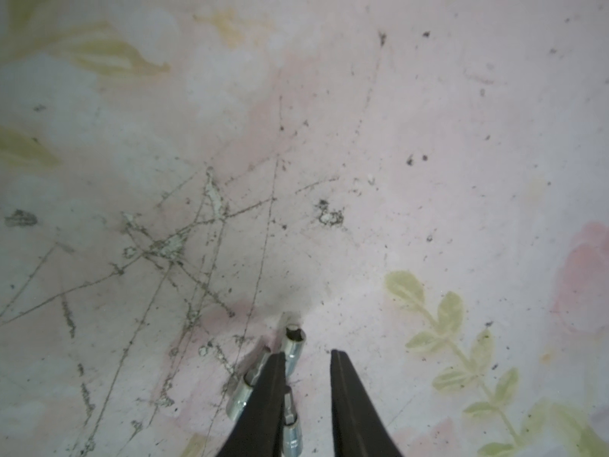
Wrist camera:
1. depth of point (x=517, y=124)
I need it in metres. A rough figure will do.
I'd say 0.10 m.
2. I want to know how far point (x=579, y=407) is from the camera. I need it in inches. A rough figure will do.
Roughly 6 in.
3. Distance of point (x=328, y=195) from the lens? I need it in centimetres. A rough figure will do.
The camera is 10 cm from point (x=328, y=195).
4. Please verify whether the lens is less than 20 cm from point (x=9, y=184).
yes
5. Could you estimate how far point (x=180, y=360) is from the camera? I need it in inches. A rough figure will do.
It's about 5 in away.
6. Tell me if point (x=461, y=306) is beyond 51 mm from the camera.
yes
